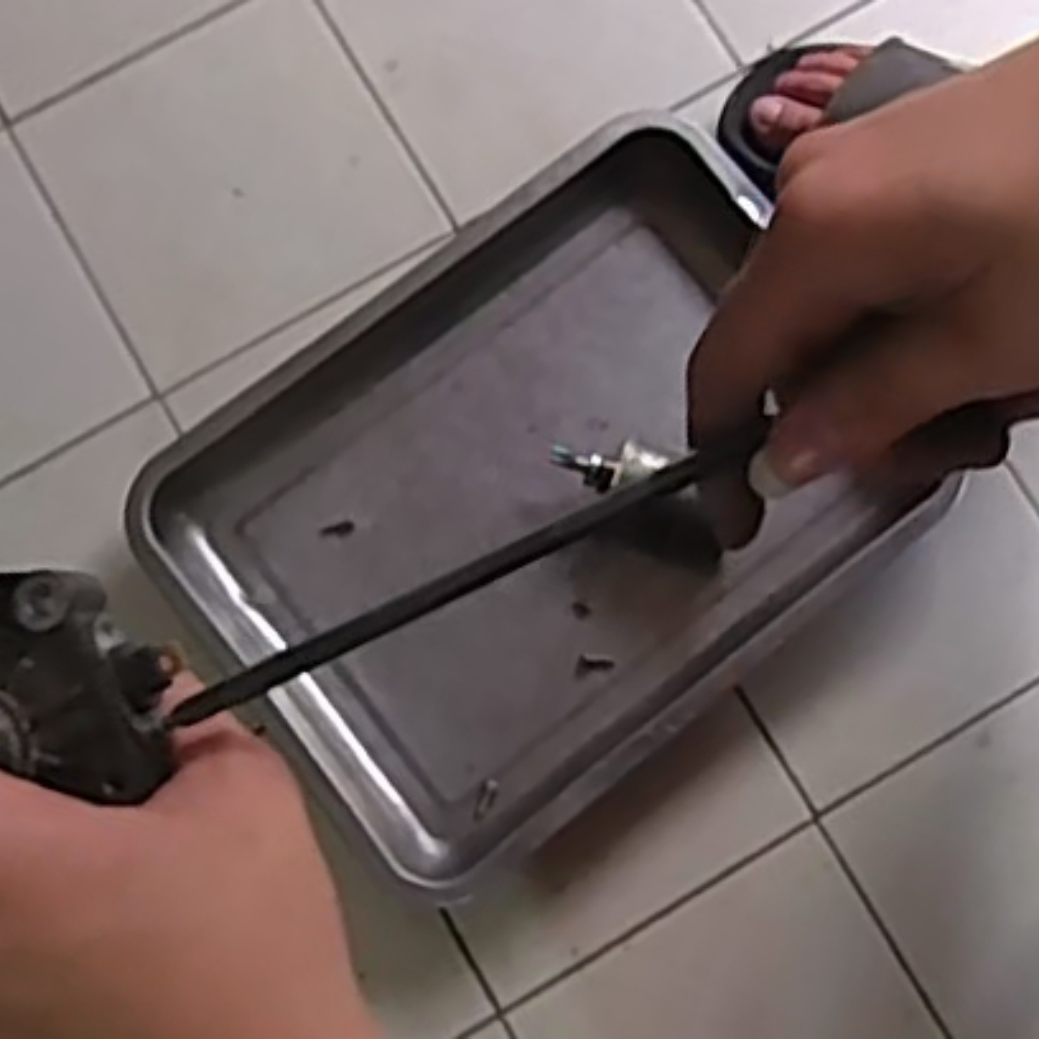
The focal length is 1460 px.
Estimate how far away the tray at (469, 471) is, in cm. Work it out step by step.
Edge pixels: (200, 635), (770, 208)
Actual size: about 39.5 cm
Apparent size = sqrt((770 - 200)^2 + (635 - 208)^2) = 712 px
Depth = focal length * actual size / apparent size = 1460 * 39.5 / 712 = 81.0 cm
